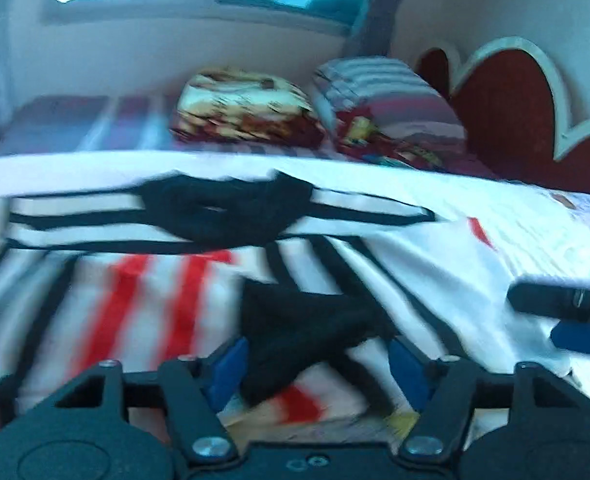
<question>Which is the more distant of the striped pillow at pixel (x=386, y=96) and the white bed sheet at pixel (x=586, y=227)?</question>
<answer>I'd go with the striped pillow.</answer>
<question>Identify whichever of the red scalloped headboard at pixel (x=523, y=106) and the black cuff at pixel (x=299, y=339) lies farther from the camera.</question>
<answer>the red scalloped headboard</answer>
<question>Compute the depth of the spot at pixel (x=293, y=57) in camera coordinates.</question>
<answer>Roughly 63.1 in from the viewpoint.</answer>
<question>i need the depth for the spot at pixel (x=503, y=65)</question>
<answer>Depth: 48.0 in.</answer>
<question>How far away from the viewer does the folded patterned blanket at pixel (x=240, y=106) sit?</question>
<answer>I'd say 42.3 in.</answer>
